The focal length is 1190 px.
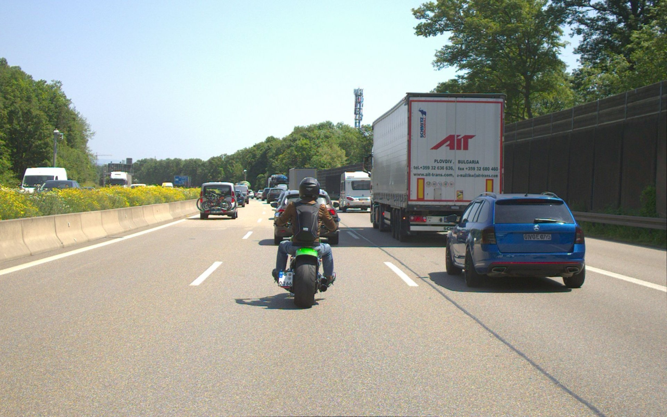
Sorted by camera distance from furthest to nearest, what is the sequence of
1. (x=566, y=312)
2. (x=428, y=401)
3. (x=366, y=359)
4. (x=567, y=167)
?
(x=567, y=167), (x=566, y=312), (x=366, y=359), (x=428, y=401)

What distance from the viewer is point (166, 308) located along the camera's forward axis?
594 inches

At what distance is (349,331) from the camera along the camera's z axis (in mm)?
12831

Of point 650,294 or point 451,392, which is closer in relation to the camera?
point 451,392

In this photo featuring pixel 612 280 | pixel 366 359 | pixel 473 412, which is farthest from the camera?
pixel 612 280

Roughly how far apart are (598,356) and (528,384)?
5.94ft

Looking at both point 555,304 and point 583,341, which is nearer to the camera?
point 583,341

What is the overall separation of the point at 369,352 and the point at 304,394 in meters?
2.36

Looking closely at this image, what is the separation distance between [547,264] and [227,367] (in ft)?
26.2

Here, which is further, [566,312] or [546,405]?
[566,312]

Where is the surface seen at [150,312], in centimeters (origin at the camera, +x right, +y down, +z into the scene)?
(-222, 132, 1459)

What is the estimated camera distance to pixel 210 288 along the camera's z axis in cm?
1805

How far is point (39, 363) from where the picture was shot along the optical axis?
409 inches

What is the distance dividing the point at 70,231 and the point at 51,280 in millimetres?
10844

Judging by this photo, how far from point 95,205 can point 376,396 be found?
2873 centimetres

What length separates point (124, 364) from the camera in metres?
10.3

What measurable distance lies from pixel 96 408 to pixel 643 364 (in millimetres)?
4929

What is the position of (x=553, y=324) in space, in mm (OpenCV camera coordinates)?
(2539, 1361, 13627)

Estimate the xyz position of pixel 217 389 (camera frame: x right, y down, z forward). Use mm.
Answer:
(-852, 1381, 8931)

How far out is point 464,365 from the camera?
10406 mm

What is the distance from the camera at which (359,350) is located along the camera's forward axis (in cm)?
1131

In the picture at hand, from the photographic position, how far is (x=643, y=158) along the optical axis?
41144 millimetres

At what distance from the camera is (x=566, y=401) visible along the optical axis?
868cm
